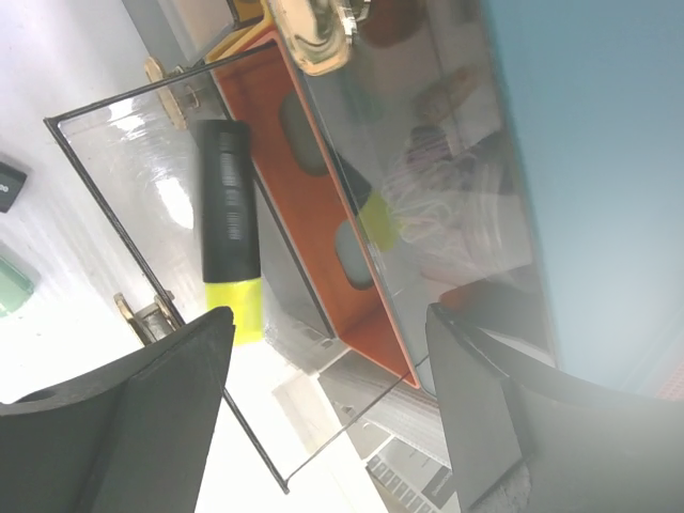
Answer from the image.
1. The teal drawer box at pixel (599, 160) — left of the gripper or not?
No
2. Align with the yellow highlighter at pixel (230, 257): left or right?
Left
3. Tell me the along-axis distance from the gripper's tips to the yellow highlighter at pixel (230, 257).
43mm
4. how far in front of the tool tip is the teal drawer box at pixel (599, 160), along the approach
10mm
